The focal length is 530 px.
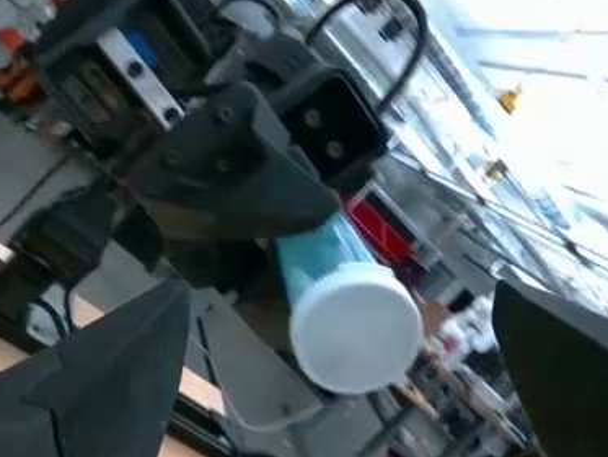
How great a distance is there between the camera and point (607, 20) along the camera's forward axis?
3298 mm

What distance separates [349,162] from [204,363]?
312.2 centimetres

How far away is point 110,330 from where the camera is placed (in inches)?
3.13

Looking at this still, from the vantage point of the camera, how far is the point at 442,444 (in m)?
3.792

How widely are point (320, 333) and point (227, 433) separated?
66.3cm

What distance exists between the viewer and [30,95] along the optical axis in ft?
11.467

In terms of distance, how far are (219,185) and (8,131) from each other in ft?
12.873

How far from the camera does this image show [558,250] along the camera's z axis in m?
5.256

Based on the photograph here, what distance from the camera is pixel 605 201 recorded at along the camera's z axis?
4.823m

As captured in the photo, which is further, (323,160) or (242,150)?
(323,160)

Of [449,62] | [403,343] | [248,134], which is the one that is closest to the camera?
[403,343]

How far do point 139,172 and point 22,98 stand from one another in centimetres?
388.7

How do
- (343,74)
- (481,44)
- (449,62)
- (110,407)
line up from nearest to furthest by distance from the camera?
(110,407), (343,74), (449,62), (481,44)

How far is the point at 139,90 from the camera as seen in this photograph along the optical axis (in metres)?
0.185

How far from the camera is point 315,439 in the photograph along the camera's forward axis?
11.665ft

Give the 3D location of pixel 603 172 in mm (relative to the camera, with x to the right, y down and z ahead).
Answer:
(2564, -486, 4549)

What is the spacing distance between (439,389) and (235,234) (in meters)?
3.656

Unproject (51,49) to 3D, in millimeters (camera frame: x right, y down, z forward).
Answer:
(-89, -63, 180)

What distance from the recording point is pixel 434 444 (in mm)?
3803

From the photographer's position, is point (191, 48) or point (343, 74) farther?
point (343, 74)

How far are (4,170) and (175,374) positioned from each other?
338.4cm

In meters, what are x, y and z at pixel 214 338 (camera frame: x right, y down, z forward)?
(-0.600, 0.726, 3.513)

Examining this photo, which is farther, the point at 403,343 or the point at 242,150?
the point at 242,150
